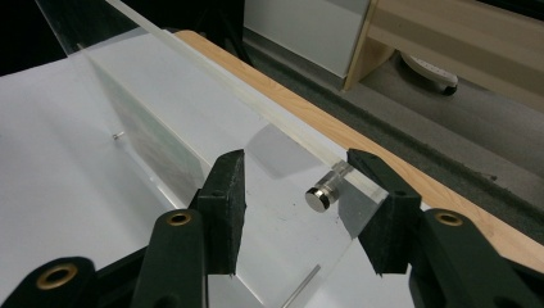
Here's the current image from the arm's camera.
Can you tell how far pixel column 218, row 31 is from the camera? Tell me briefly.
Somewhere near 155.3 cm.
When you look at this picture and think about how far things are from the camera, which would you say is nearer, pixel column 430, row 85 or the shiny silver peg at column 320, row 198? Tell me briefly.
Going with the shiny silver peg at column 320, row 198.
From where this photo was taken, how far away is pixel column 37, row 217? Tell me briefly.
The camera is 30.5 cm from pixel column 37, row 217.
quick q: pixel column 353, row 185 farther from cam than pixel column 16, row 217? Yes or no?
No
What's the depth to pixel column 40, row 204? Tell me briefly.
31.5 cm from the camera.
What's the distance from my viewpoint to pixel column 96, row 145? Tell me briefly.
Pixel column 96, row 145 sits about 38.0 cm away.
